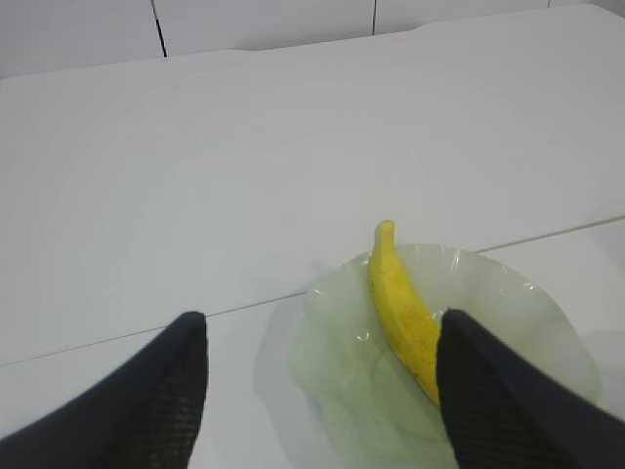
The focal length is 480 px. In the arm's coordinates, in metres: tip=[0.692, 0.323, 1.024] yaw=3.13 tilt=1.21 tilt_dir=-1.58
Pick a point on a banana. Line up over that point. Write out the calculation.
Banana: at (405, 317)
Spot straight below the gripper: below the picture
Gap right in the picture ≈ 0.072 m
Gap up in the picture ≈ 0.172 m
Picture right, in the arm's axes = (cos(yaw), sin(yaw)) = (cos(3.13), sin(3.13)) = (-1.000, 0.012)
Picture up, in the arm's axes = (-sin(yaw), cos(yaw)) = (-0.012, -1.000)
Move = gap right × picture right + gap up × picture up = 0.072 × (-1.000, 0.012) + 0.172 × (-0.012, -1.000) = (-0.074, -0.171) m
Goal = tip + move = (0.692, 0.323) + (-0.074, -0.171) = (0.618, 0.152) m
Distance to move = √((-0.074)² + (-0.171)²) = 0.186 m
Lined up before the move (within 0.02 m)? 0.186 ≥ 0.02, so no
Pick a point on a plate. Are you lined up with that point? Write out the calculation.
Plate: at (527, 313)
Spot straight below the gripper: below the picture
Gap right in the picture ≈ 0.170 m
Gap up in the picture ≈ 0.175 m
Picture right, in the arm's axes = (cos(yaw), sin(yaw)) = (cos(3.13), sin(3.13)) = (-1.000, 0.012)
Picture up, in the arm's axes = (-sin(yaw), cos(yaw)) = (-0.012, -1.000)
Move = gap right × picture right + gap up × picture up = 0.170 × (-1.000, 0.012) + 0.175 × (-0.012, -1.000) = (-0.172, -0.173) m
Goal = tip + move = (0.692, 0.323) + (-0.172, -0.173) = (0.520, 0.150) m
Distance to move = √((-0.172)² + (-0.173)²) = 0.244 m
Lined up (within 0.02 m)? 0.244 ≥ 0.02, so no
